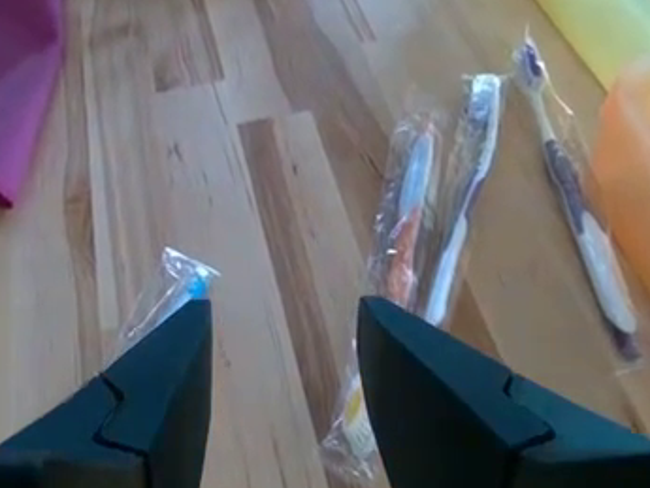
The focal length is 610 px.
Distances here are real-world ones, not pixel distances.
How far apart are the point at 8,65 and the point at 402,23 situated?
10.16 inches

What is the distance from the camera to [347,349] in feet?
0.926

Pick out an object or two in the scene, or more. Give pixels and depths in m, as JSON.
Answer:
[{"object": "blue toothbrush", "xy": [179, 276], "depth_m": 0.299}]

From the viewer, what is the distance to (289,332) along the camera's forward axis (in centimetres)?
28.6

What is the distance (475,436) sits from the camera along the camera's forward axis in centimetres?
6.8

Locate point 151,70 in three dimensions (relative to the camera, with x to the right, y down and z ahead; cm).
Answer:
(-11.1, -11.1, 37.5)

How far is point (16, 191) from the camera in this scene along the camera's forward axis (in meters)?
0.311

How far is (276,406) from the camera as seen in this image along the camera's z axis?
267 millimetres

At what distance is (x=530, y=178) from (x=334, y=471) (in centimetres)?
18.3

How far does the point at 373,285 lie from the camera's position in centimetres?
30.0

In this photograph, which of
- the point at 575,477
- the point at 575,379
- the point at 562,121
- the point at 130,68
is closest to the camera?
the point at 575,477

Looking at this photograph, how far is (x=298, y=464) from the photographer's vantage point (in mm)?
255

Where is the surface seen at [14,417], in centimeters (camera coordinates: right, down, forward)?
(-13.8, 7.8, 25.8)

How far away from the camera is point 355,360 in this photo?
0.280 m

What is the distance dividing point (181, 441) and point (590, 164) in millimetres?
295

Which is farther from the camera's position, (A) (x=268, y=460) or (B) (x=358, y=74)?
(B) (x=358, y=74)

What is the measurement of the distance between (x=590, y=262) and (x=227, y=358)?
0.175 m

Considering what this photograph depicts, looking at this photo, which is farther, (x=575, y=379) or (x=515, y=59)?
(x=515, y=59)
